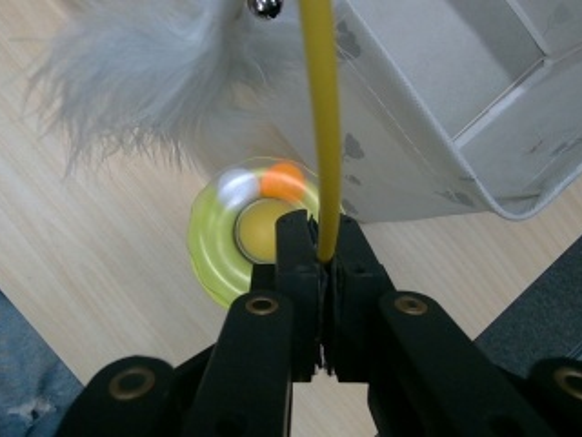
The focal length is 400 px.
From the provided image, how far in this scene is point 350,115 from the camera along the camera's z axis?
23.2cm

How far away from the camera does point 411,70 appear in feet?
1.29

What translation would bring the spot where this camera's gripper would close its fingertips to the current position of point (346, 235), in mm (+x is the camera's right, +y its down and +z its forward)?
(9, -2, -12)

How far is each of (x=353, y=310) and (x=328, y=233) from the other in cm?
1.7

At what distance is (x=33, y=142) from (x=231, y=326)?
0.35 meters

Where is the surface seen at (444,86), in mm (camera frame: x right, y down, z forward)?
(152, -131, 396)

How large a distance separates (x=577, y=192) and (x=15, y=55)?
21.91 inches

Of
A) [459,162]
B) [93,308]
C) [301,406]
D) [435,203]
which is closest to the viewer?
[459,162]

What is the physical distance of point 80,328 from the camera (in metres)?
0.34

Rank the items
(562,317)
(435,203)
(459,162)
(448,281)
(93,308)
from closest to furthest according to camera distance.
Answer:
(459,162), (435,203), (93,308), (448,281), (562,317)

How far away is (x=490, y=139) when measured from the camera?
13.63 inches

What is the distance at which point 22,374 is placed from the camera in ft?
1.10

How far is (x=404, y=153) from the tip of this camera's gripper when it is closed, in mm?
123

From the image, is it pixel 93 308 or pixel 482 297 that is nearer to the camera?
pixel 93 308

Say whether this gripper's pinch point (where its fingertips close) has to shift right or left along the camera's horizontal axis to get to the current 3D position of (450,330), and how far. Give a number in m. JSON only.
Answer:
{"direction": "right", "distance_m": 0.021}

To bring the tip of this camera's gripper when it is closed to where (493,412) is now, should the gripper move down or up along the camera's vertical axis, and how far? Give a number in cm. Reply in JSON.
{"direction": "down", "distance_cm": 1.8}

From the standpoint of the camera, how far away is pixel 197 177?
35.7 cm

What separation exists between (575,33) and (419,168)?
0.30 meters

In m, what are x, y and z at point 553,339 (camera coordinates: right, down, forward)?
(0.713, 0.329, 1.092)

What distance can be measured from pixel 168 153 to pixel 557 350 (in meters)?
1.19

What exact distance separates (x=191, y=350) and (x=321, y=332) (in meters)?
0.29

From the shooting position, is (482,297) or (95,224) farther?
(482,297)

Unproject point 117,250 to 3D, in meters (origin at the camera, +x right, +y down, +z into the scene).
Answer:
(-0.153, 0.028, 0.343)

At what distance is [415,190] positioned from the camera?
9.25 inches

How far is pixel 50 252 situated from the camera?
335mm

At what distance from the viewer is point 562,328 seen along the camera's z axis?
1098mm

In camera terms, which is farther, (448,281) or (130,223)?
(448,281)
